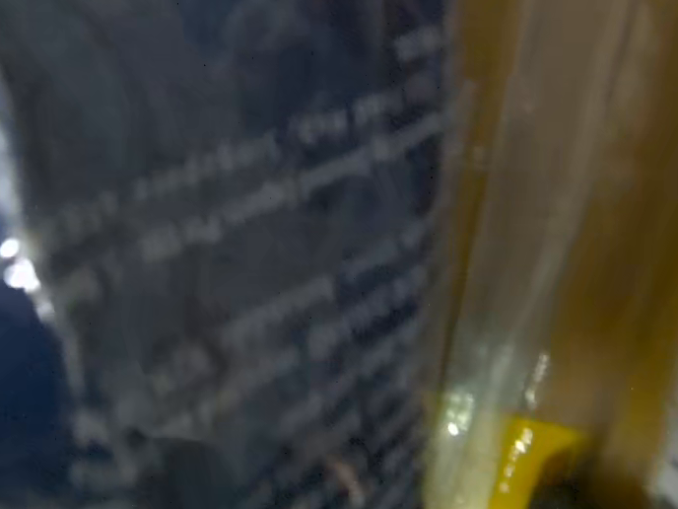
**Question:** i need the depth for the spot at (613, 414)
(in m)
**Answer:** Roughly 0.099 m.

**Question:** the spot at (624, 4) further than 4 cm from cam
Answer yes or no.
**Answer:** Yes.

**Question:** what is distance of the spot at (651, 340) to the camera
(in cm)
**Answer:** Roughly 9.3 cm.

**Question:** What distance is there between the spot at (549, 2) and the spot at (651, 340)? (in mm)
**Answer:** Roughly 40 mm.

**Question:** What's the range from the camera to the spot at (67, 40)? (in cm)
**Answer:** Roughly 4.8 cm.

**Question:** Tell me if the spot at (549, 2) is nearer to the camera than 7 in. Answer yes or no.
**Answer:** Yes.

